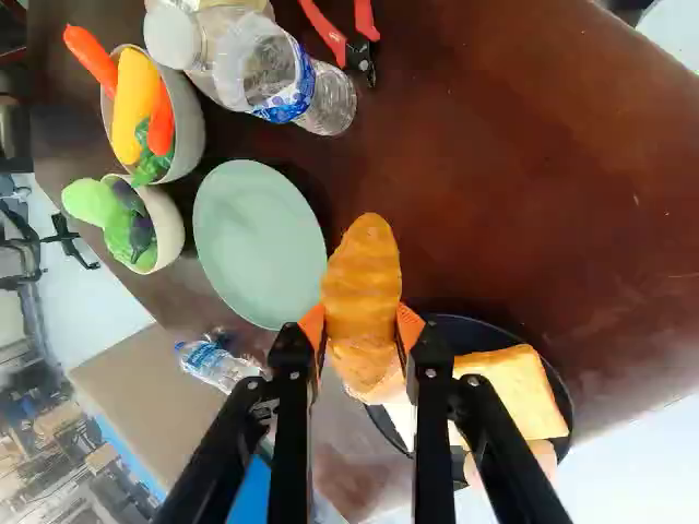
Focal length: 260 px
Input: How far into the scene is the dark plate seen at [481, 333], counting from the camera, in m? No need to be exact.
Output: I'd say 0.29 metres.
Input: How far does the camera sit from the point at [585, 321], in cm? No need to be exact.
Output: Depth: 25 centimetres.
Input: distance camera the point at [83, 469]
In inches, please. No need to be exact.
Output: That's 164 inches.
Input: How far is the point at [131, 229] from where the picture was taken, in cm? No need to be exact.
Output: Depth: 38 centimetres.
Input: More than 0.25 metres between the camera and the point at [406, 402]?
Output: Yes
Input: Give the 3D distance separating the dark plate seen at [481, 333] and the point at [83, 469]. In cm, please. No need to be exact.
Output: Close to 702 centimetres.
